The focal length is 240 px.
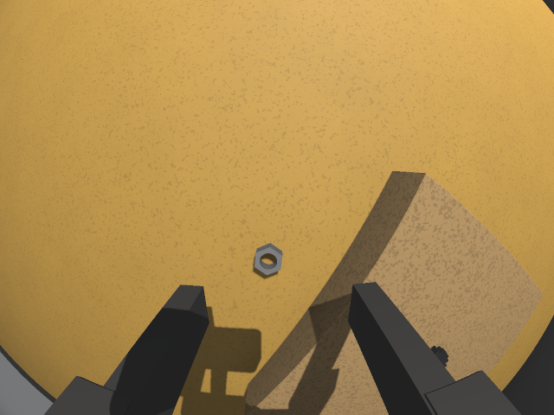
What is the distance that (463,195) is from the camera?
168mm

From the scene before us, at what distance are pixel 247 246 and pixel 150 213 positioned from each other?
3.30 inches

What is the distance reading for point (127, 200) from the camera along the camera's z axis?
172mm

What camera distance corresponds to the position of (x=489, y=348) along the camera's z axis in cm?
14.7

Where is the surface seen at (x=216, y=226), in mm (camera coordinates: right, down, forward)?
(-45, 14, 175)

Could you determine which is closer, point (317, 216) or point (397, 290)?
point (397, 290)

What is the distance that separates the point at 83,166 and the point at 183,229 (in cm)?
12.0

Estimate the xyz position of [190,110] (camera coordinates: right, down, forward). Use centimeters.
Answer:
(-6.5, -7.3, 16.0)

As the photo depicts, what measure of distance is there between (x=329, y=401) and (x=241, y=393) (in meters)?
0.111

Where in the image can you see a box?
(424, 282)

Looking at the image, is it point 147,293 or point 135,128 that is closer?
point 135,128

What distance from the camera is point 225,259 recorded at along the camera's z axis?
179 millimetres

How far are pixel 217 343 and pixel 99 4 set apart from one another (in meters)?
0.378

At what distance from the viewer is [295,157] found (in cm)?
16.6

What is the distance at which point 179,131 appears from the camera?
0.163 metres

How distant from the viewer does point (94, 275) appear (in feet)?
0.609

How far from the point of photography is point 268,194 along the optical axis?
0.559 ft

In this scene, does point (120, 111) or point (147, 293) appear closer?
point (120, 111)

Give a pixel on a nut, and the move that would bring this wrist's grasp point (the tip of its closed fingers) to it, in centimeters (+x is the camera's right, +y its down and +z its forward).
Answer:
(268,266), offset (-0.7, -0.7, 5.7)
